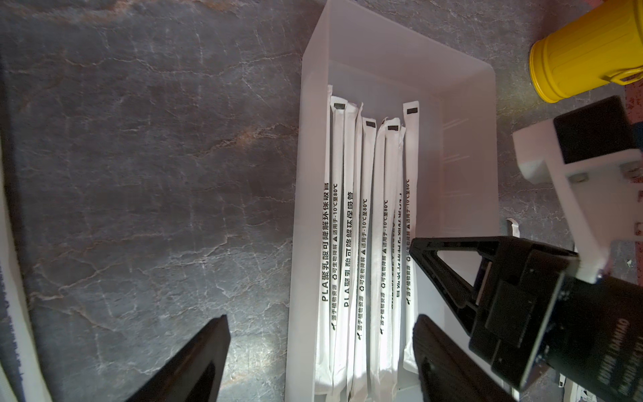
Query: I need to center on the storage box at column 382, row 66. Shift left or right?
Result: Right
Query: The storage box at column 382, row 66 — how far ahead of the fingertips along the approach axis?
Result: 18.3 cm
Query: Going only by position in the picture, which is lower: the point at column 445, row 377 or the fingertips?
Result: The point at column 445, row 377
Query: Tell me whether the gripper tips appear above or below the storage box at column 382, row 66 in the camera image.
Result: Below
